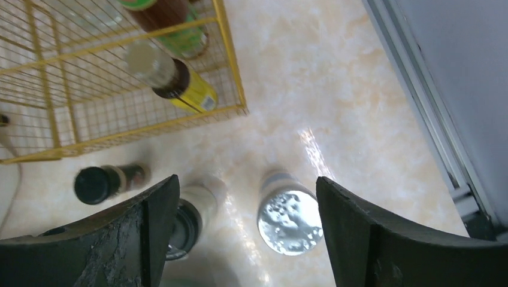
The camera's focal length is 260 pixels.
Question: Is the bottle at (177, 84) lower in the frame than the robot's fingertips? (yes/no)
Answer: No.

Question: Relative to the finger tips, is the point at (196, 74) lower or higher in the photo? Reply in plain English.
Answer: The point at (196, 74) is higher in the photo.

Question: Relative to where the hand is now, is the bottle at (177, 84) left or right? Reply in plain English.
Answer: For the bottle at (177, 84), it's left.

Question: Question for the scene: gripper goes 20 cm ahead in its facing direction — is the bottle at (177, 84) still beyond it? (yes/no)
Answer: no

